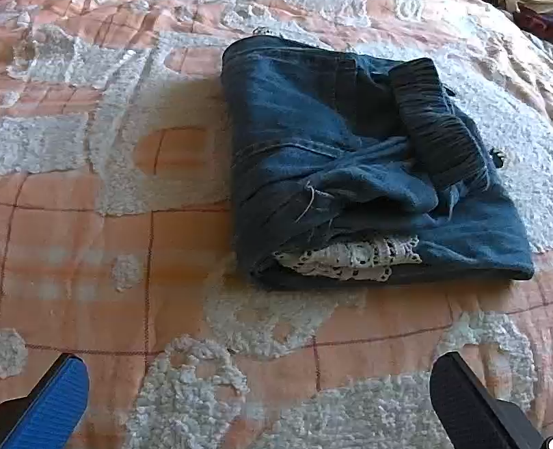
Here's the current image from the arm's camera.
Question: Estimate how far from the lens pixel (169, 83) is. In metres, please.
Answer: Depth: 0.285 metres.

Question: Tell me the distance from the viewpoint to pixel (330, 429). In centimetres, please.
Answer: 17.1 centimetres or so.

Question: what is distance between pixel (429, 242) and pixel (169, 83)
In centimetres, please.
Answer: That's roughly 20.5 centimetres.

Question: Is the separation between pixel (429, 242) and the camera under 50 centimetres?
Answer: Yes.

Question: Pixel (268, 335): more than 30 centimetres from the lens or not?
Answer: No.

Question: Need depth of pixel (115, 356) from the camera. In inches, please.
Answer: 6.7 inches or so.

